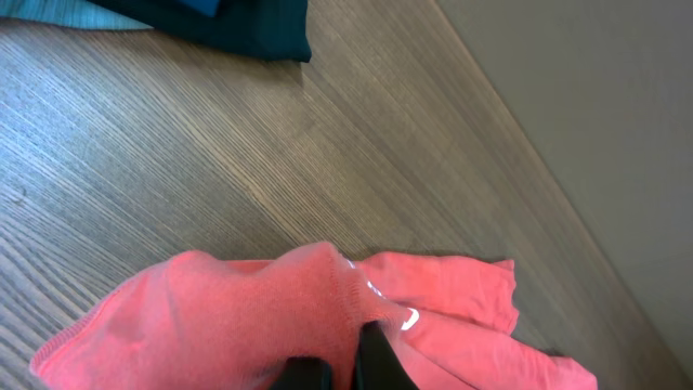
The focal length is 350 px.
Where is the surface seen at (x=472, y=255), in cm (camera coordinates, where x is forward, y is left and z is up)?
(43.3, -15.5, -7.3)

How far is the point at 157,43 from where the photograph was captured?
0.27m

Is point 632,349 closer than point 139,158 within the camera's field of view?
No

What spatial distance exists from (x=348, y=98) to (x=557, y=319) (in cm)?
44.1

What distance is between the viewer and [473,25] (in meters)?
0.47

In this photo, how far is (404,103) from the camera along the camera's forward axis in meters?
0.41

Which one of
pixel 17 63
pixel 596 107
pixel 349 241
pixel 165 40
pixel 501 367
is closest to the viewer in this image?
pixel 17 63

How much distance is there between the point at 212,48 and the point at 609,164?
53.9cm

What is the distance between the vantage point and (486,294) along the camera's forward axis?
1.347 ft

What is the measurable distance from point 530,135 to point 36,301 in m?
0.60

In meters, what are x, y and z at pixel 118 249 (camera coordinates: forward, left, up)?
(0.240, 0.157, -0.037)

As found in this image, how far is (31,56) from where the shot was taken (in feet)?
0.76

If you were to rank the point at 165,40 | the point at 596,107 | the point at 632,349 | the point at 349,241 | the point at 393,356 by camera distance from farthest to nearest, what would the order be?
the point at 632,349 → the point at 596,107 → the point at 349,241 → the point at 165,40 → the point at 393,356

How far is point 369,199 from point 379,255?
57 mm

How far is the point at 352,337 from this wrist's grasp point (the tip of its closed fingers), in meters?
0.02

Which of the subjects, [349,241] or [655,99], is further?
[655,99]

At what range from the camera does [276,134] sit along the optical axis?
0.32 m

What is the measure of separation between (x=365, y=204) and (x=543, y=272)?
325mm

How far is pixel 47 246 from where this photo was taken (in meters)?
0.22

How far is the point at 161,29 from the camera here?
26.3cm

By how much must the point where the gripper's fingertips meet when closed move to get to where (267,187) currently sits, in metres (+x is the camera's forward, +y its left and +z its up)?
(0.210, 0.068, 0.041)

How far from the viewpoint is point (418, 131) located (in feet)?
1.37

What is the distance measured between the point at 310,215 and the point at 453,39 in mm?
335

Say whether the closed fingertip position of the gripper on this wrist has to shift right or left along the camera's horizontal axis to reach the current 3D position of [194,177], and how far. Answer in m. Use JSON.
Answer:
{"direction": "left", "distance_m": 0.119}

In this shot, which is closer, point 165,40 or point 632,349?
point 165,40

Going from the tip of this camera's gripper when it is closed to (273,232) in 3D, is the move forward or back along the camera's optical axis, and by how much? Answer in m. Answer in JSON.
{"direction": "forward", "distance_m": 0.207}

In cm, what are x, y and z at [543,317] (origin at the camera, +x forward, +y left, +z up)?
(49.4, -27.7, -17.2)
